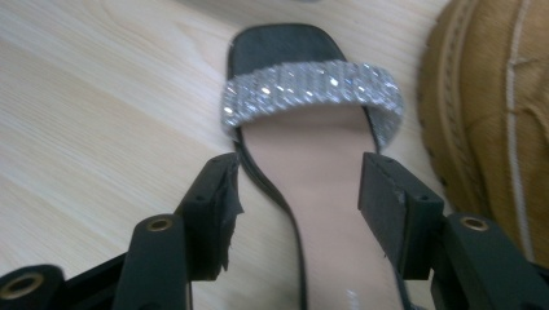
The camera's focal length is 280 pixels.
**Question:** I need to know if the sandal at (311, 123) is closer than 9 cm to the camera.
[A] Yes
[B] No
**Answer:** [B]

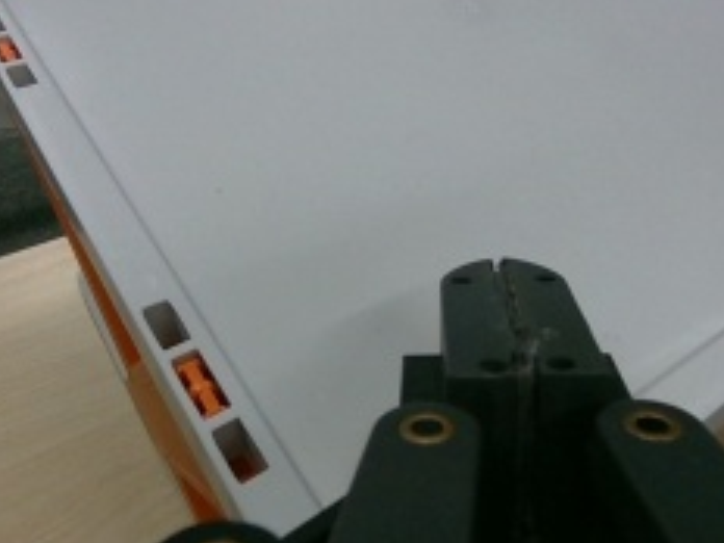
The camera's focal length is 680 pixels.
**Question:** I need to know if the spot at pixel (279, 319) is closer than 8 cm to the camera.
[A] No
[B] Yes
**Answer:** [A]

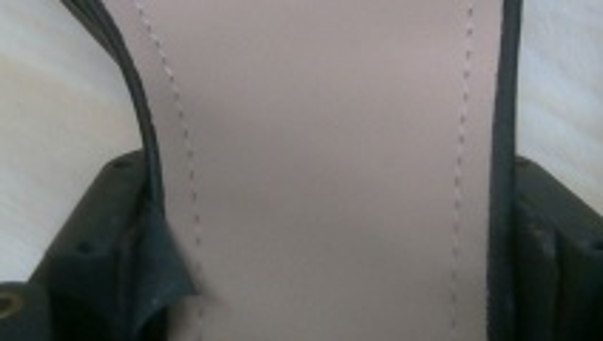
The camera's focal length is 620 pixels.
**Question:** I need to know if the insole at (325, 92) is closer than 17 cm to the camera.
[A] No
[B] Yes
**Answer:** [B]

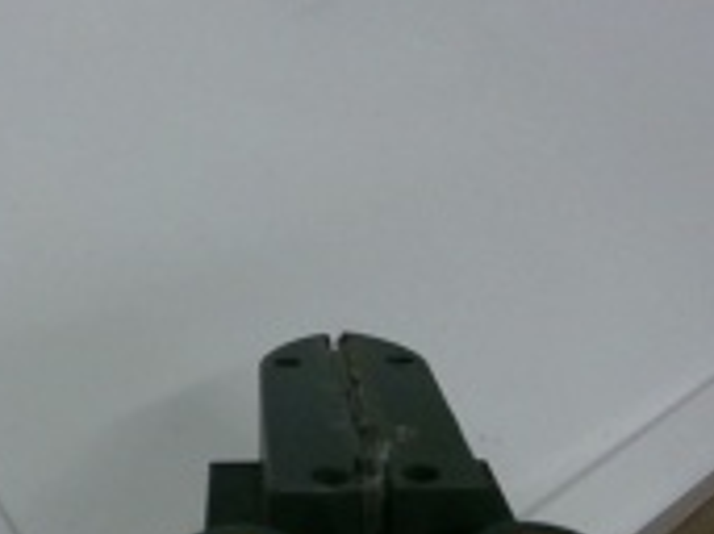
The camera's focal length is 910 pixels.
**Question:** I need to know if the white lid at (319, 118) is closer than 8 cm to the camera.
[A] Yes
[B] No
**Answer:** [B]

